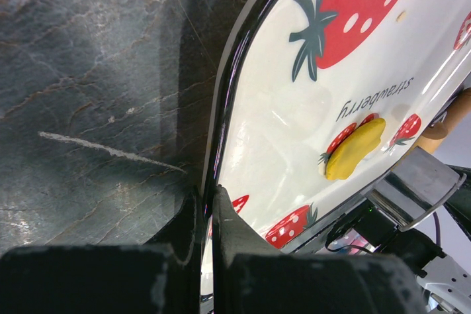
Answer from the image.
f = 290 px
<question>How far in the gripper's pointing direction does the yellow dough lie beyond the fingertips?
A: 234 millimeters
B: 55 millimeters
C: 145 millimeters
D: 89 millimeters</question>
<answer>D</answer>
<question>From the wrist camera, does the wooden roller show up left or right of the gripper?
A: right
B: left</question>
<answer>A</answer>
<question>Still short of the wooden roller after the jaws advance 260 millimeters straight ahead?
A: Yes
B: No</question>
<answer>B</answer>
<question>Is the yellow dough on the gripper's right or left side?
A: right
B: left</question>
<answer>A</answer>
